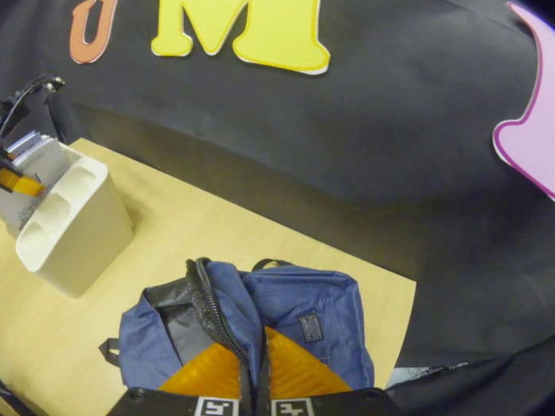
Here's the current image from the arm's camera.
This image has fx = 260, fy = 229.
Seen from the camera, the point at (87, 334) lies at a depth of 13 inches.
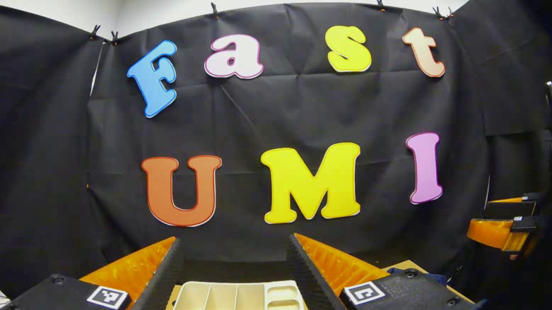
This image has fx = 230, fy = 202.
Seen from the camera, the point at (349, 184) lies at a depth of 27 inches.
